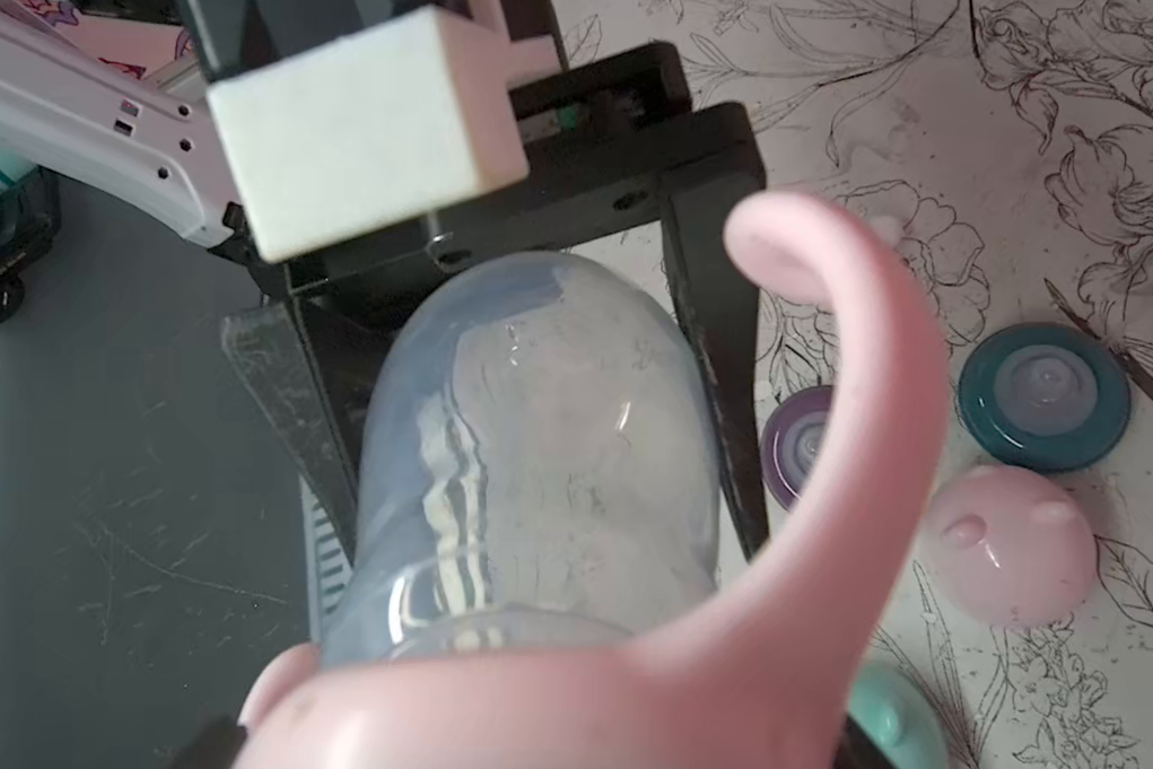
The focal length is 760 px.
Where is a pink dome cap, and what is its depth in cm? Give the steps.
Pixel: (1014, 544)
Opposite edges: (953, 604), (1066, 491)
Size in pixels = sqrt((1066 - 953)**2 + (604 - 491)**2) = 160 px
Real size ~ 6.5 cm
Depth = focal length * real size / size in pixels = 760 * 6.5 / 160 = 30.9 cm
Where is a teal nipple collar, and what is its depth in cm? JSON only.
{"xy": [1041, 395], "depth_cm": 34.5}
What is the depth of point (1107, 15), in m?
0.413
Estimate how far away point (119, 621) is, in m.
0.569
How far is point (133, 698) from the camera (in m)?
0.542
